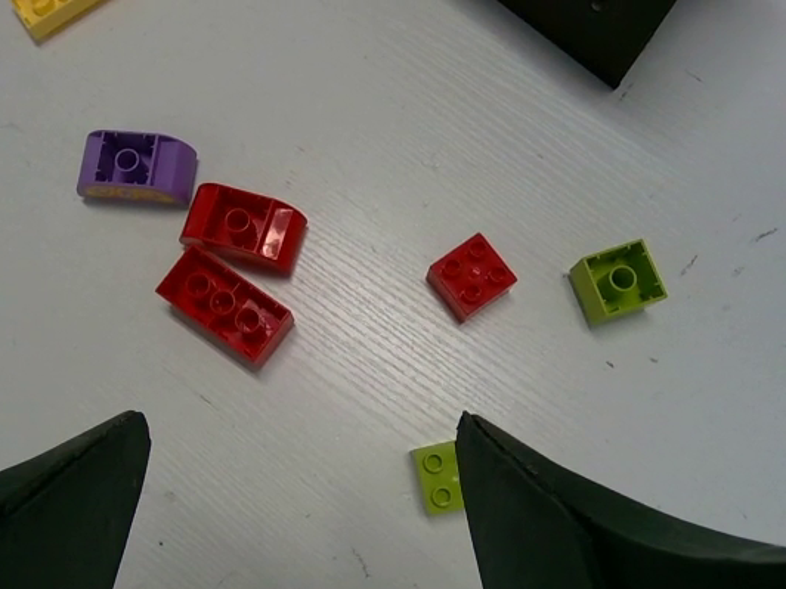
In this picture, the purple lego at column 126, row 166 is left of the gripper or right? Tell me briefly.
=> Confirmed: left.
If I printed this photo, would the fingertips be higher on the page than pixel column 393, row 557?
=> Yes.
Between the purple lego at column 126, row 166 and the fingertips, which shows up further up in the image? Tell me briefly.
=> The purple lego at column 126, row 166 is further up in the image.
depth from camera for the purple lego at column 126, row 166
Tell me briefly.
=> Depth: 31.8 centimetres.
